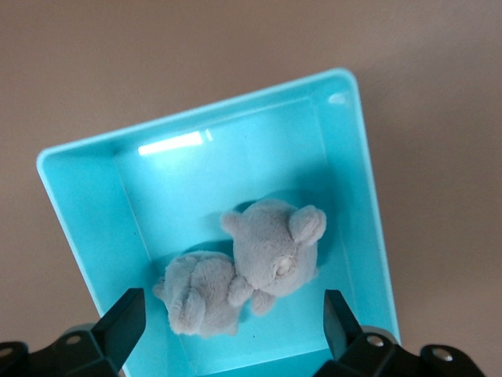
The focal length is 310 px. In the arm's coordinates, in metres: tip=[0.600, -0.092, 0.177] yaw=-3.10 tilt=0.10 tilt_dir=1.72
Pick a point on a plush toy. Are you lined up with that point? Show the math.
Plush toy: at (259, 259)
Spot straight below the gripper: (241, 232)
Offset right in the image: about 0.016 m
Offset up in the image: about -0.019 m
Image right, in the arm's axes = (cos(yaw), sin(yaw)) = (cos(-3.10), sin(-3.10)) = (-0.999, -0.042)
Image up, in the arm's axes = (-sin(yaw), cos(yaw)) = (0.042, -0.999)
Move = offset right * image right + offset up * image up = 0.016 * (-0.999, -0.042) + (-0.019) * (0.042, -0.999) = (-0.017, 0.018) m
New position = tip + move = (0.600, -0.092) + (-0.017, 0.018) = (0.583, -0.074) m
Distance to move = sqrt((-0.017)^2 + 0.018^2) = 0.025 m
Lined up (within 0.02 m)? 0.025 >= 0.02, so no
